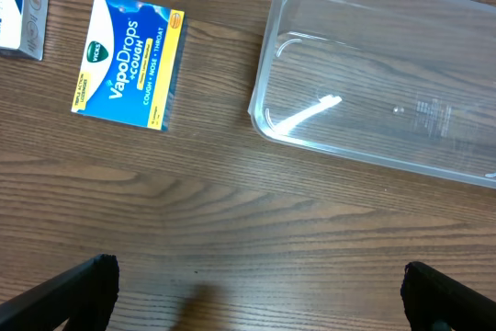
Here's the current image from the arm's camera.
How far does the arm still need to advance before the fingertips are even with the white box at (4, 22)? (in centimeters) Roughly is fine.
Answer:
21 cm
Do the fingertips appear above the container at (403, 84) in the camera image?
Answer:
no
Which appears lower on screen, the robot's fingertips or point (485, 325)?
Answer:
point (485, 325)
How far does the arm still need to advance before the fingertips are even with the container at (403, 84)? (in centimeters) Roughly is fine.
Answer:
26 cm
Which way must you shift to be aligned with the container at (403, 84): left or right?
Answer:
right
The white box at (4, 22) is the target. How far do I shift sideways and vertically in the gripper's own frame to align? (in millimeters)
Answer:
216 mm to the left / 71 mm up
